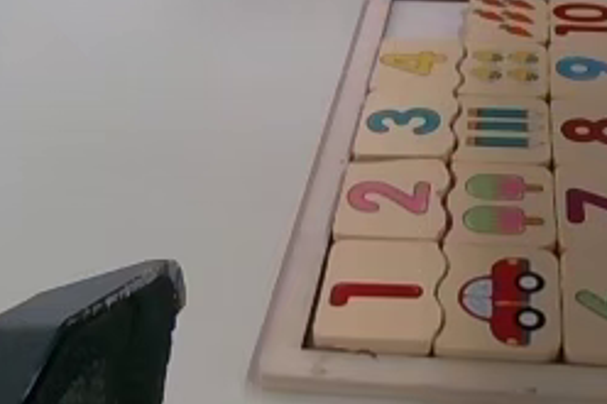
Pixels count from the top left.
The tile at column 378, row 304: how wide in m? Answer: 0.03m
